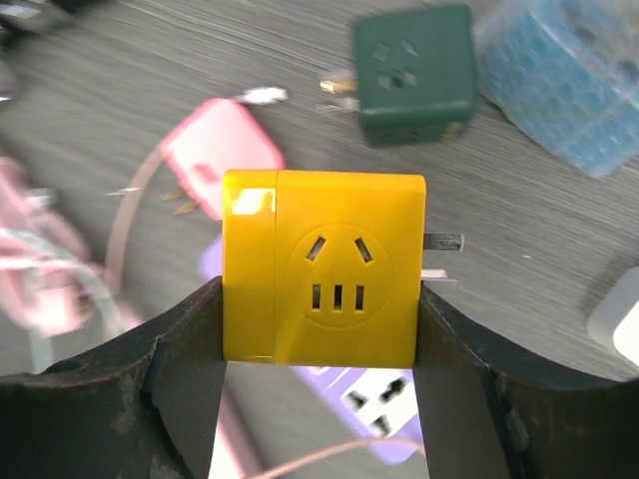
Q1. Which is the closer of the two, the surface at (301, 180) or the surface at (498, 256)?
A1. surface at (301, 180)

Q2. Find the distance between the surface at (449, 285) and the camera. Give it in mm. Leave out the unit.
A2. 244

Q3. How do the surface at (552, 29) and the surface at (336, 101) compare, which is closer to the camera?
A3. surface at (552, 29)

Q4. How far is the surface at (552, 29) away from the surface at (336, 101), in mm? Leave out the unit.
A4. 124

